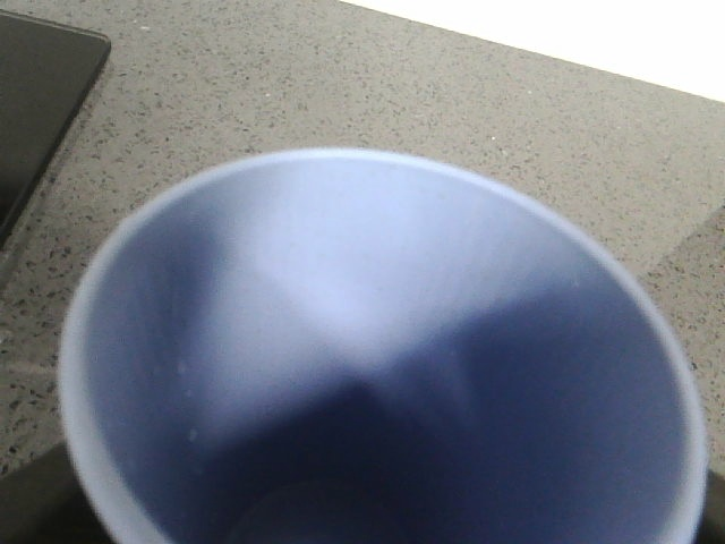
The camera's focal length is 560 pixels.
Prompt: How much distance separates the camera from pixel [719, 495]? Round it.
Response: Its depth is about 6 centimetres.

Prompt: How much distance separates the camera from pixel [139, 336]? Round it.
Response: Its depth is about 7 centimetres.

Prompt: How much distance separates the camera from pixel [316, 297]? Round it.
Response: Its depth is about 10 centimetres.

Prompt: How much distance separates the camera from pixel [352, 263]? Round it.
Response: Its depth is about 10 centimetres.

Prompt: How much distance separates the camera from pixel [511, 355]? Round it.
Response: Its depth is about 9 centimetres.

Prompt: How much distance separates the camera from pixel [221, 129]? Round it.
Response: Its depth is about 26 centimetres.

